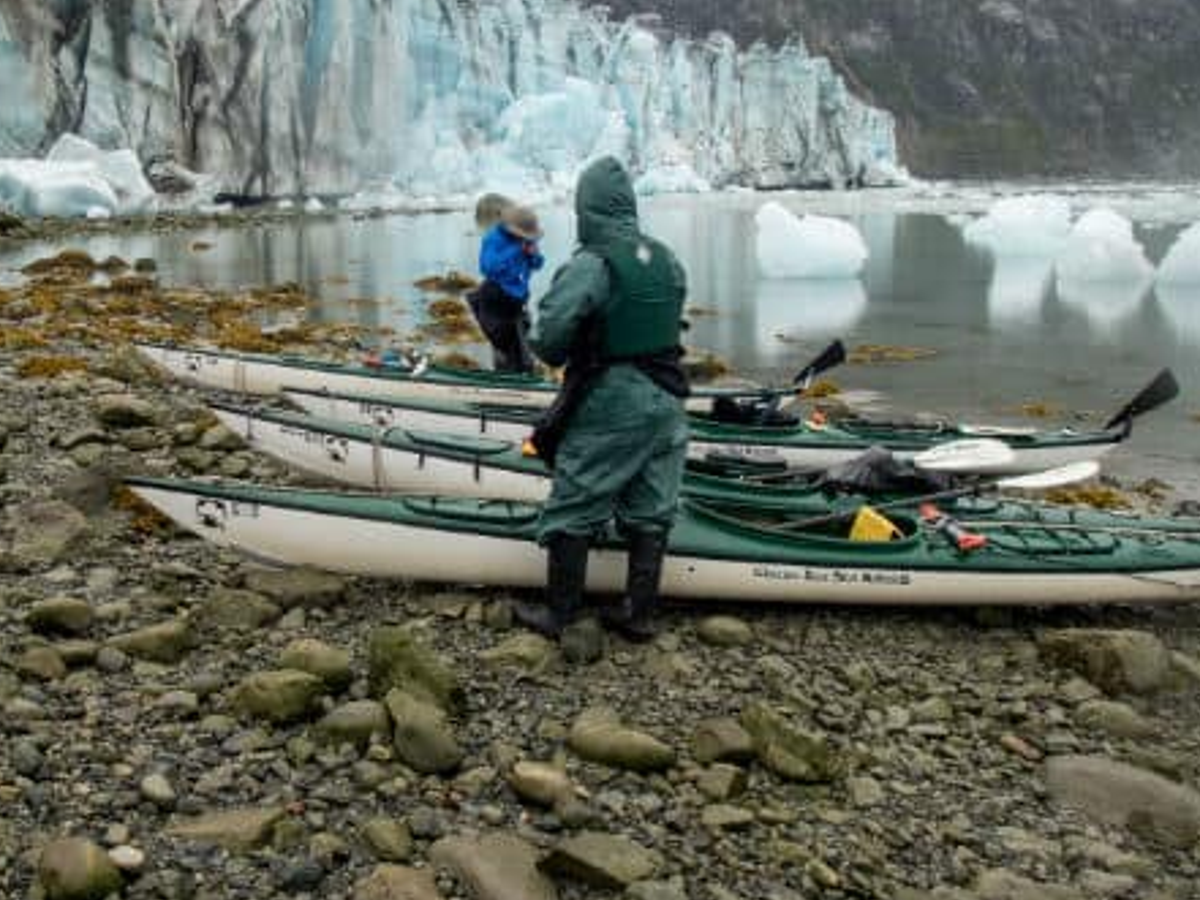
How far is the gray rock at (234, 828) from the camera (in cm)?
338.1
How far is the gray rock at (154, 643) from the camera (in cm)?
460.2
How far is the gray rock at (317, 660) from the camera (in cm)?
439.8
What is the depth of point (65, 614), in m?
4.727
